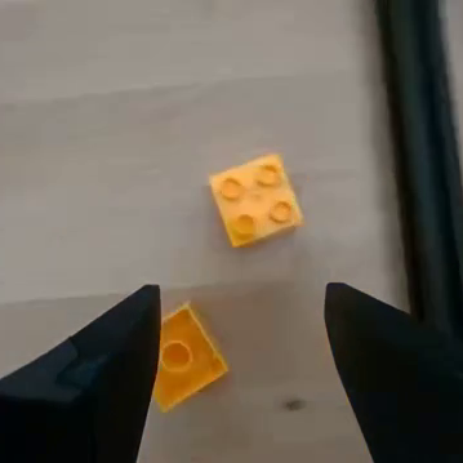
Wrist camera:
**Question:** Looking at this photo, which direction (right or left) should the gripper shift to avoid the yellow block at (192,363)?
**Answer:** Right

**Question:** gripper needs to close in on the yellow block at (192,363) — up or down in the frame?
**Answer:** Down

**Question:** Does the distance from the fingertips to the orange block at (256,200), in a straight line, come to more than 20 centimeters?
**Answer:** No

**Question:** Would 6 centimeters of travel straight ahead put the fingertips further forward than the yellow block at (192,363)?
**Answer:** Yes

